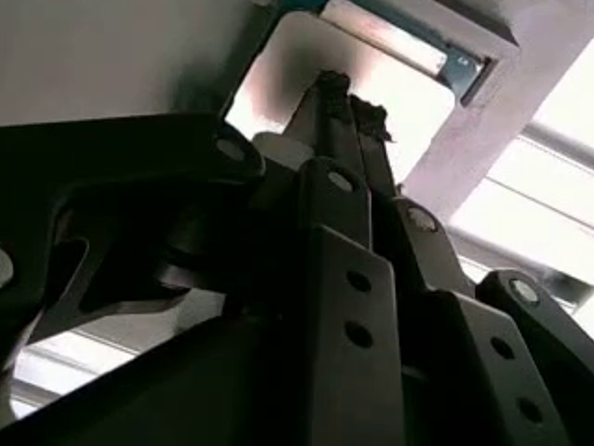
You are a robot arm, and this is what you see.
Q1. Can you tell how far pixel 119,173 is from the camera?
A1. ~9.5 centimetres

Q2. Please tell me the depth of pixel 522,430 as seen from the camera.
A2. ~8.1 centimetres

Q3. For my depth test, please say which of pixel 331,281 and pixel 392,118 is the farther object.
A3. Pixel 392,118

